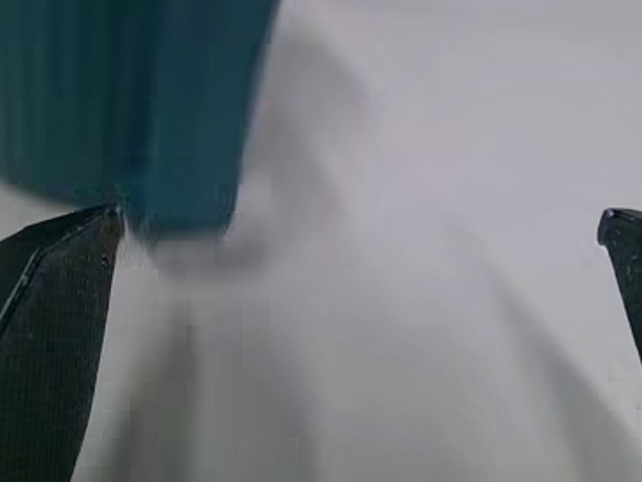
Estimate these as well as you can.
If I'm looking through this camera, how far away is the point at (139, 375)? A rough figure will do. ~132 mm.
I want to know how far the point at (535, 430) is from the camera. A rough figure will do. ~149 mm.
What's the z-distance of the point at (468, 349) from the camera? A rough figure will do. ~162 mm.
